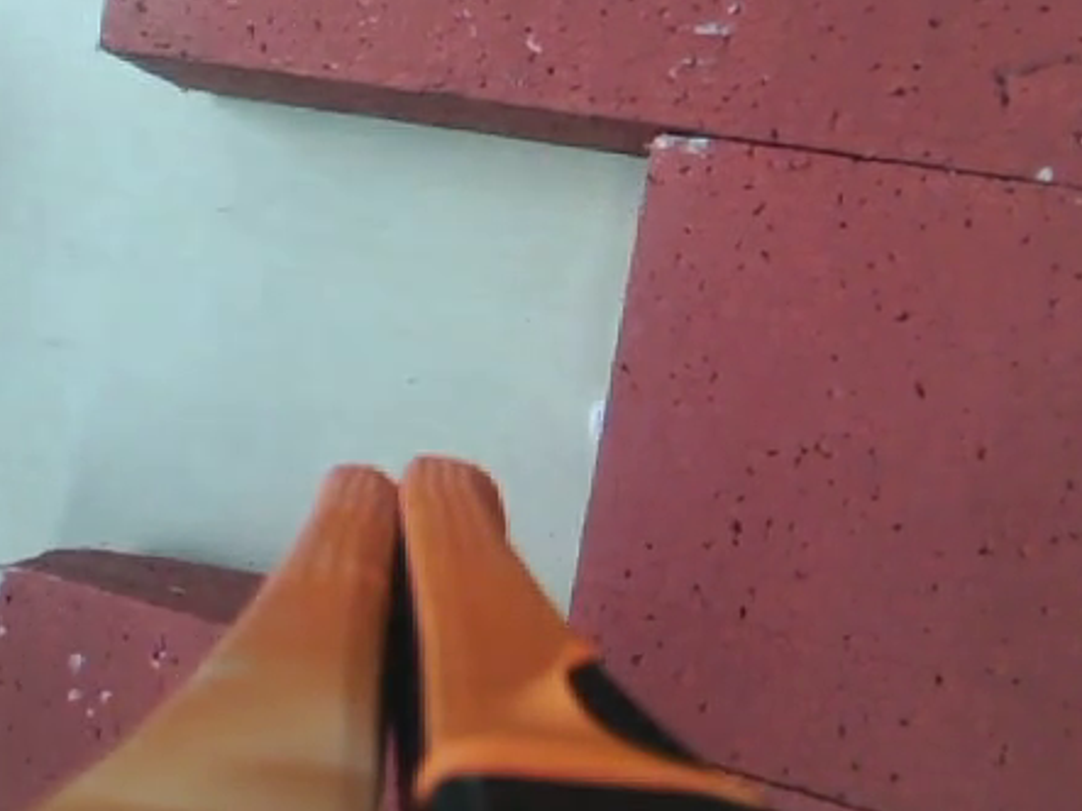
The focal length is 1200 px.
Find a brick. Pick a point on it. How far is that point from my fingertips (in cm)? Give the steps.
Where the fingertips would meet: at (403, 551), depth ≈ 12.0 cm
Brick: at (887, 570), depth ≈ 22.4 cm
Ahead = object depth - fingertip depth = 22.4 - 12.0 = 10.4 cm
Right of the fingertips ≈ 8.9 cm
Down from the fingertips ≈ 3.1 cm
Total distance = sqrt(ahead^2 + right^2 + down^2) = sqrt(10.4^2 + 8.9^2 + 3.1^2) = 14.0 cm
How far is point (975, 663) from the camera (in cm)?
21.9
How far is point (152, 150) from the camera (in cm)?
32.5
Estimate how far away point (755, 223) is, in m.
0.236
